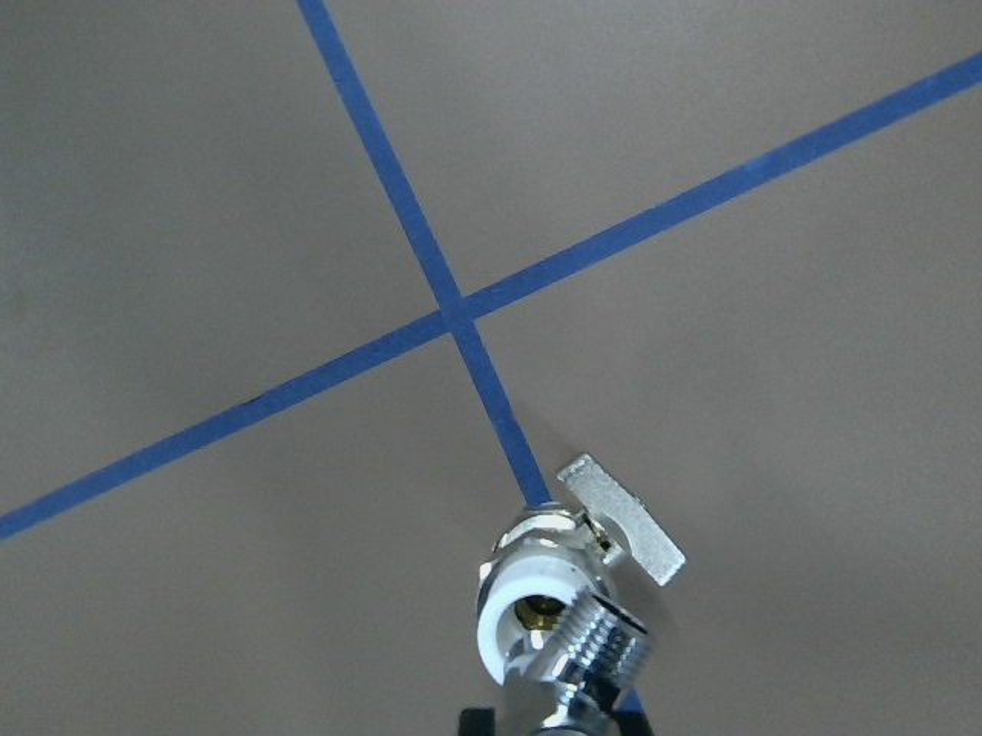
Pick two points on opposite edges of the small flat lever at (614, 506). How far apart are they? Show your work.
Physical size ~ 4.7 cm
Edge pixels: (572, 462), (677, 572)
Size in pixels = sqrt((677 - 572)**2 + (572 - 462)**2) = 152 px
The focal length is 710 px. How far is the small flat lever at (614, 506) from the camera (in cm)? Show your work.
Distance = focal length * physical size / size in pixels = 710 * 4.7 / 152 = 22.0 cm
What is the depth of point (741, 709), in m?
0.27
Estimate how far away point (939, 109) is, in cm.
25.7
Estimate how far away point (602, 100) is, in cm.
27.6
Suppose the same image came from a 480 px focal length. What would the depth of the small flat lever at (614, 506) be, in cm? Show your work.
Distance = focal length * physical size / size in pixels = 480 * 4.7 / 152 = 14.8 cm
